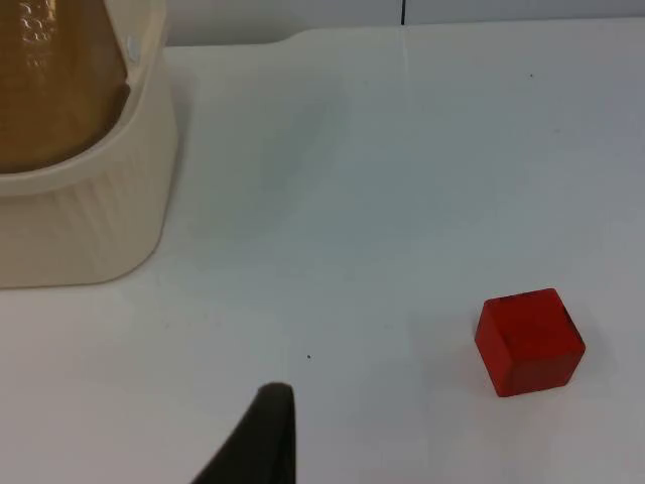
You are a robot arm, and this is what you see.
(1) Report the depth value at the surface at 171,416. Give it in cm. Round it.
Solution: That's 40 centimeters.
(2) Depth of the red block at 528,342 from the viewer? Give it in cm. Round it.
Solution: It's 37 centimeters away.
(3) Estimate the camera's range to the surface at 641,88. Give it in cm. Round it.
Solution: Estimated at 63 centimeters.
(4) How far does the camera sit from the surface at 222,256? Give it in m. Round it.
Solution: That's 0.50 meters.
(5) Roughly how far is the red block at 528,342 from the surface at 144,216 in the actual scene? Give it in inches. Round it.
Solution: Best guess: 11 inches.
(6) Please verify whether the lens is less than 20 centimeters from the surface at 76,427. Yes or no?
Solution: no
